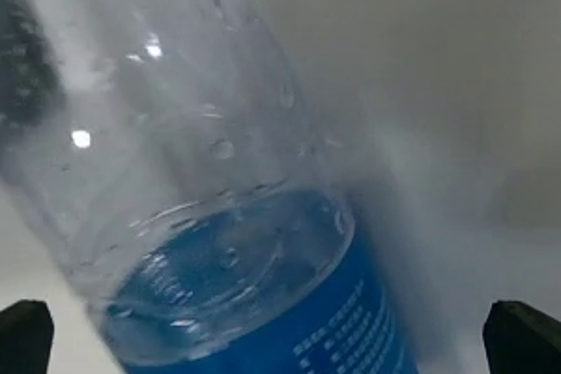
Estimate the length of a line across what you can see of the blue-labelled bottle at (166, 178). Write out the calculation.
Actual size ≈ 6.4 cm
Endpoints: (44, 240), (305, 110)
Size in pixels = √((305 − 44)² + (240 − 110)²) = 292 px
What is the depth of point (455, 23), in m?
0.143
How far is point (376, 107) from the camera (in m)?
0.163
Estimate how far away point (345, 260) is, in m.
0.153
